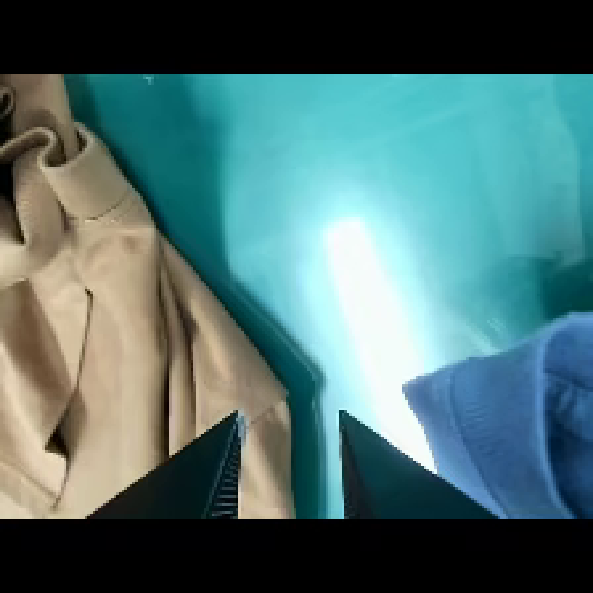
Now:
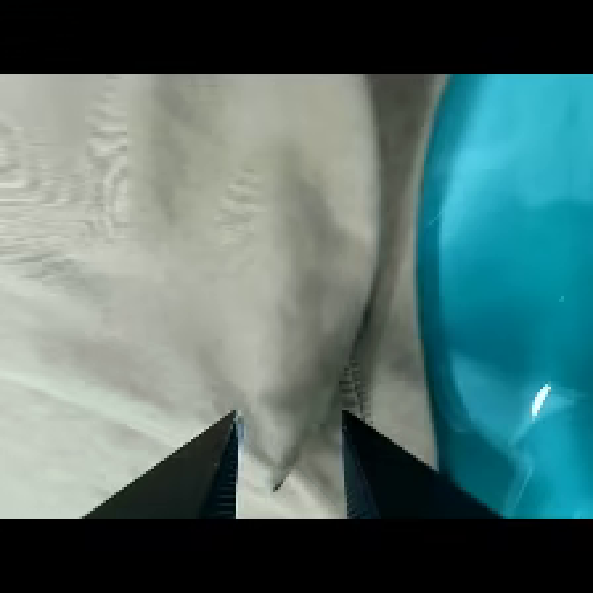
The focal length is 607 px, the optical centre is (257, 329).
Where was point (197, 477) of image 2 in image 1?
on the gripper
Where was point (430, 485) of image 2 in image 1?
on the gripper
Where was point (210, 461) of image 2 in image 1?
on the gripper
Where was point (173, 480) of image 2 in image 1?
on the gripper
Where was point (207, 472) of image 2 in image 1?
on the gripper
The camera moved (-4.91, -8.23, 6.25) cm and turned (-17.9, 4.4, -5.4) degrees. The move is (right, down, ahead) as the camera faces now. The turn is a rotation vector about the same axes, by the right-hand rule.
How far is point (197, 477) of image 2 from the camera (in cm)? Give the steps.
Same point in image 1: it moves with the camera, so can't triangulate
Estimated depth ≈ 14.7 cm
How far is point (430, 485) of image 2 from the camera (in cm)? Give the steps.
Same point in image 1: it moves with the camera, so can't triangulate
Estimated depth ≈ 13.9 cm
